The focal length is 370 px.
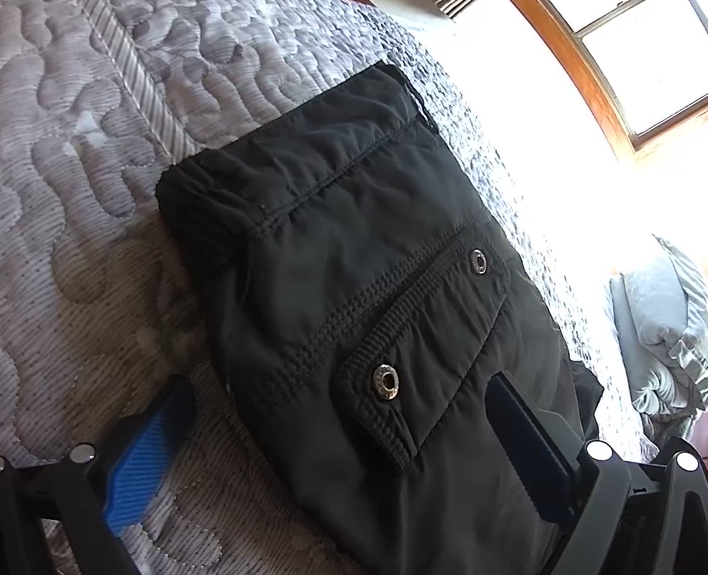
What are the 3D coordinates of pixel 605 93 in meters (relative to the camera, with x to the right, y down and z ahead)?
(1.407, -1.040, 1.437)

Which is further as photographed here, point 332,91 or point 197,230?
point 332,91

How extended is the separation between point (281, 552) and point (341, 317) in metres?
0.090

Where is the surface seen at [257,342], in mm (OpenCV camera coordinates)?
(-25, 15, 93)

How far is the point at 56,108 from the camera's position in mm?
94

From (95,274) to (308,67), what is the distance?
0.196 m

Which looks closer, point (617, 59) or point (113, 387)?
point (113, 387)

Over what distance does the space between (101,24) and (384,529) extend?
0.836ft

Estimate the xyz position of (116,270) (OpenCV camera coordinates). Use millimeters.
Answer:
(-79, -5, 103)

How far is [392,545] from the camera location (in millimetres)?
102

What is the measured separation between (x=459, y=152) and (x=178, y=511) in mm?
427

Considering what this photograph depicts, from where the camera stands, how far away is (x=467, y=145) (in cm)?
44.0

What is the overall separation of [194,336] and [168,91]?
11.5 cm

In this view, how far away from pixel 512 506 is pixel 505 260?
0.131 m

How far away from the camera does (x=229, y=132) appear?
0.156 metres

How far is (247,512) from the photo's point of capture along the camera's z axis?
0.104 meters

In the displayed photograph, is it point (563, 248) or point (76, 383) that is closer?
point (76, 383)

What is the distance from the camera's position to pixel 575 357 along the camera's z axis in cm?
50.8

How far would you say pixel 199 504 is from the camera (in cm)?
9.4

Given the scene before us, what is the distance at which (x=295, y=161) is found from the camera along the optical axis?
0.386ft

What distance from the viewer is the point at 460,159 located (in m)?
0.393

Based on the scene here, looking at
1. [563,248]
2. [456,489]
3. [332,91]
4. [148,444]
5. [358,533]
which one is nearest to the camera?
[148,444]

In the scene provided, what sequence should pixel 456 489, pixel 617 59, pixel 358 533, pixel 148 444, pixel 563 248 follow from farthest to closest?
pixel 617 59 > pixel 563 248 > pixel 456 489 > pixel 358 533 > pixel 148 444
